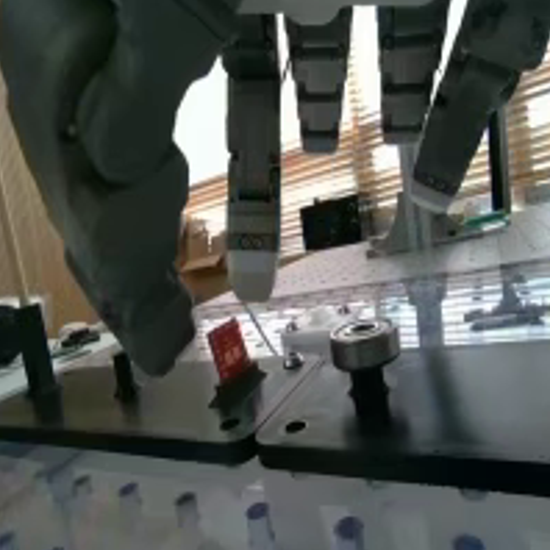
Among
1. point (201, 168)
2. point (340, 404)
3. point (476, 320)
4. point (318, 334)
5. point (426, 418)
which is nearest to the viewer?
point (426, 418)

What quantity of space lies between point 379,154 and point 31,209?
7.544 ft

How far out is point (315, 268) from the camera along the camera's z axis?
0.556 meters

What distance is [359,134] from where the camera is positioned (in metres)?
2.668

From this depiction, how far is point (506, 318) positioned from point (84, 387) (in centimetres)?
22.8

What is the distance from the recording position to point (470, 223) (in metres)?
0.487

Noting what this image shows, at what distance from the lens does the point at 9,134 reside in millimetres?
2424

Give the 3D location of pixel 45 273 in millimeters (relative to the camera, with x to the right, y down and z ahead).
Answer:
(-1492, -7, 2526)

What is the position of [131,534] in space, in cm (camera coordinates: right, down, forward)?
(-3.9, 5.3, 10.3)

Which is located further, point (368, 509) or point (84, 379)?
point (84, 379)

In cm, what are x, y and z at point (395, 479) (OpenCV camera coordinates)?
(3.1, 3.9, 9.4)

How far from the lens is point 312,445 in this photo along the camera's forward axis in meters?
0.107

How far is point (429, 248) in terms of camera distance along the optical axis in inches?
18.52

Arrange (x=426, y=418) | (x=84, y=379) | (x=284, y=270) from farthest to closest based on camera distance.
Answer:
1. (x=284, y=270)
2. (x=84, y=379)
3. (x=426, y=418)

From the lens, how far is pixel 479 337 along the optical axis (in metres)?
0.168

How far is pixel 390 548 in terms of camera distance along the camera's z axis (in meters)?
0.078

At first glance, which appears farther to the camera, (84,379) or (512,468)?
(84,379)

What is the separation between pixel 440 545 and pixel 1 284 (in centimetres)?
275.0

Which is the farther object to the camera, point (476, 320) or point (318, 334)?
point (318, 334)

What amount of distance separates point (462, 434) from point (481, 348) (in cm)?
5.5

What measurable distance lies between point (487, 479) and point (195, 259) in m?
3.469

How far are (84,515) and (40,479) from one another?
0.043 m

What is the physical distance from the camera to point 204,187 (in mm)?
3558
